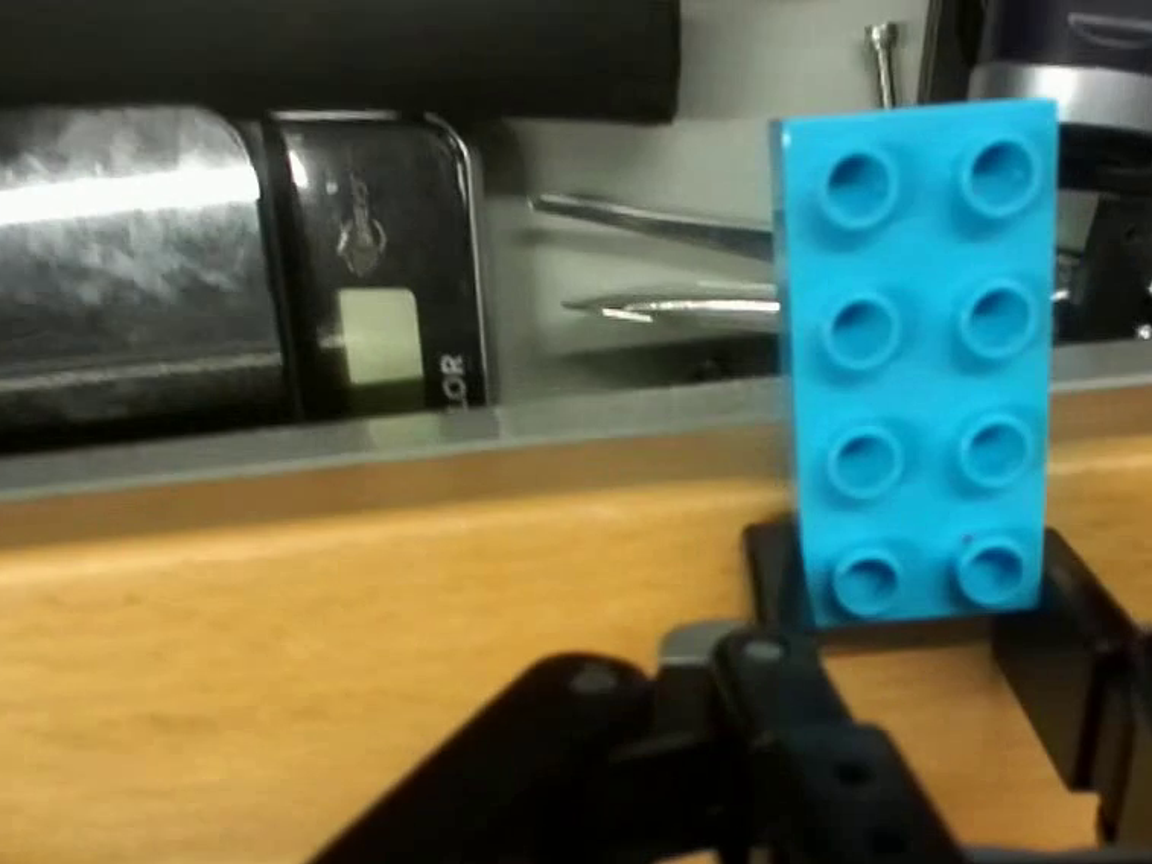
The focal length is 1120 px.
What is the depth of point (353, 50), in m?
0.268
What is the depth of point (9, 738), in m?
0.188
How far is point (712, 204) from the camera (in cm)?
31.7
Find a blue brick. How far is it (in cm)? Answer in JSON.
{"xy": [929, 367], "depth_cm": 14.3}
